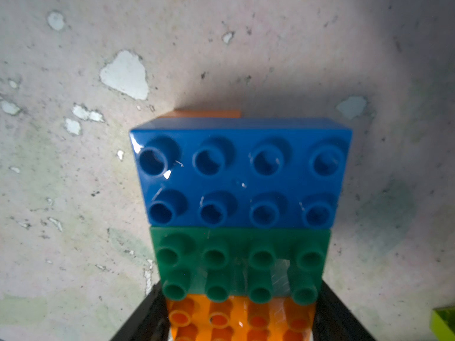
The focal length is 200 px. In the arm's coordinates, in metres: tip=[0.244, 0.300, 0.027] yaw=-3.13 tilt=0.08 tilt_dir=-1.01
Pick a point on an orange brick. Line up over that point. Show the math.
Orange brick: at (239, 321)
Where the gripper would land: (235, 283)
Error right in the picture ≈ 0.002 m
Error up in the picture ≈ -0.002 m
Picture right, in the arm's axes = (cos(yaw), sin(yaw)) = (cos(-3.13), sin(-3.13)) = (-1.000, -0.012)
Picture up, in the arm's axes = (-sin(yaw), cos(yaw)) = (0.012, -1.000)
Move = error right * picture right + error up * picture up = 0.002 * (-1.000, -0.012) + (-0.002) * (0.012, -1.000) = (-0.002, 0.002) m
Target = tip + move = (0.244, 0.300) + (-0.002, 0.002) = (0.242, 0.302) m
Distance to move = sqrt((-0.002)^2 + 0.002^2) = 0.003 m
Lined up before the move (within 0.02 m)? 0.003 < 0.02, so yes
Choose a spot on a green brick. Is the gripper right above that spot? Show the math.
Green brick: at (239, 260)
Where the gripper would land: (235, 283)
Error right in the picture ≈ 0.002 m
Error up in the picture ≈ 0.028 m
Picture right, in the arm's axes = (cos(yaw), sin(yaw)) = (cos(-3.13), sin(-3.13)) = (-1.000, -0.012)
Picture up, in the arm's axes = (-sin(yaw), cos(yaw)) = (0.012, -1.000)
Move = error right * picture right + error up * picture up = 0.002 * (-1.000, -0.012) + 0.028 * (0.012, -1.000) = (-0.002, -0.028) m
Target = tip + move = (0.244, 0.300) + (-0.002, -0.028) = (0.242, 0.272) m
Distance to move = sqrt((-0.002)^2 + (-0.028)^2) = 0.028 m
Lined up (within 0.02 m)? 0.028 >= 0.02, so no
